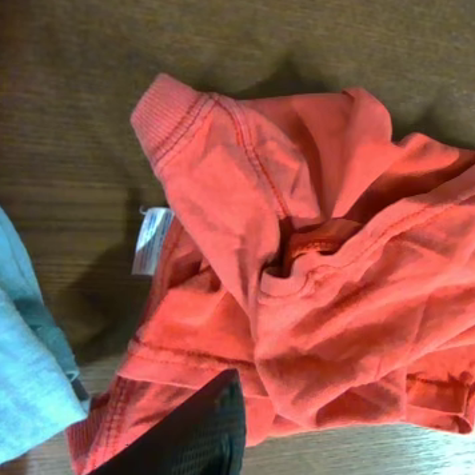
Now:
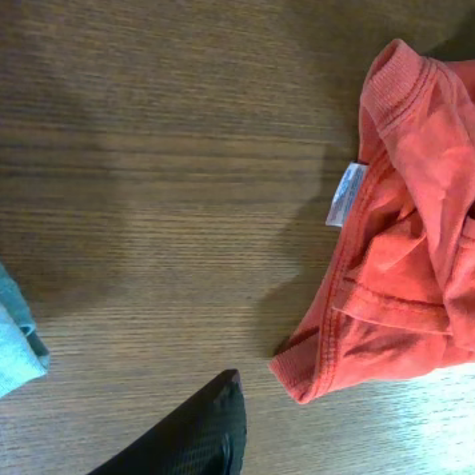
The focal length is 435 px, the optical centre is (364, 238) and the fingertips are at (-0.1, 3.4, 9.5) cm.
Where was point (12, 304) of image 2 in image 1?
[60, 353]
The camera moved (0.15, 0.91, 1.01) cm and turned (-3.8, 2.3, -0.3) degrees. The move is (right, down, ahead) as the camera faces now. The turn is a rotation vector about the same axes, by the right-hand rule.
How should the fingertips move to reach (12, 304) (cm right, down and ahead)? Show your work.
Same point in image 1: (60, 353)
Lens distortion: small
With the camera's turn undone = (60, 353) rotated by (3.8, -2.3, 0.3) degrees = (38, 324)
Shift in x = 38 - 12 = 26 px
Pixels from centre = 38 - 364 = -326 px
Depth = (focal length * move right - pixels from centre * move ahead) / shift = (435 * 0.15 - (-326) * 1.01) / 26 = (65.25 - (-329.26)) / 26 = 394.51 / 26 = 15.2 cm
Right of the camera ≈ -12.5 cm
Down from the camera ≈ 2.3 cm
From the fingertips = (right, down, depth) - fingertips = (-12.5, 2.3, 15.2) - (-0.1, 3.4, 9.5) = (-12.4, -1.1, 5.7) cm
If I closed now, would that point be between the fingertips? no
